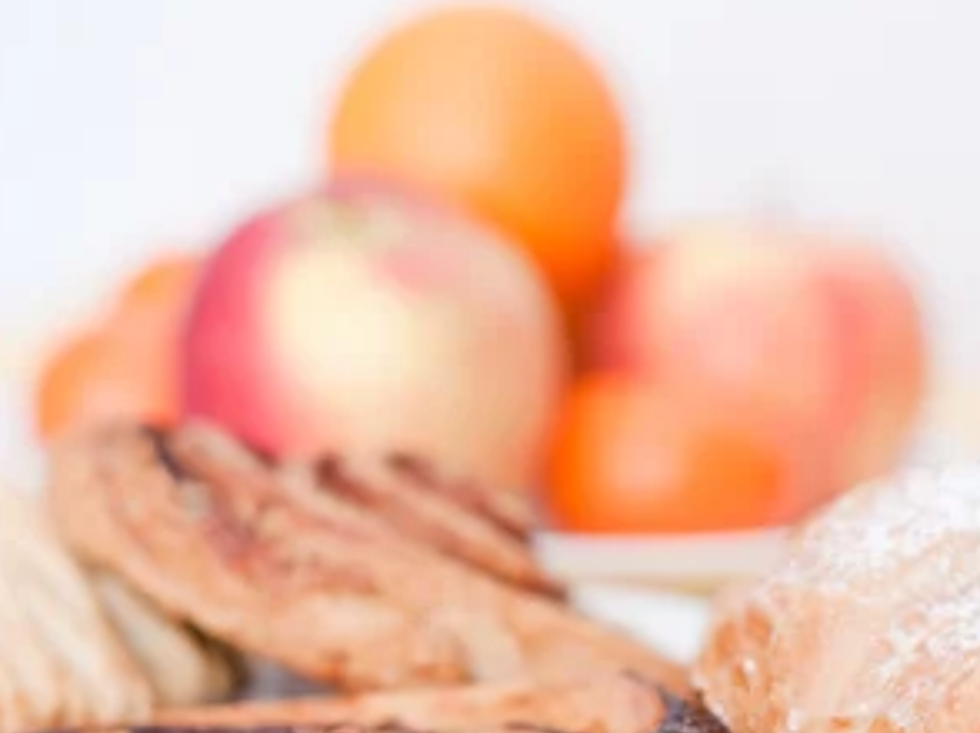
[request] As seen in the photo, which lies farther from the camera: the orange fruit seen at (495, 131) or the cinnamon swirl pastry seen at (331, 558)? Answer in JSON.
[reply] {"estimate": "orange fruit"}
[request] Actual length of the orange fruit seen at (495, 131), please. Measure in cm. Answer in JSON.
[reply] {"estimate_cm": 6.1}
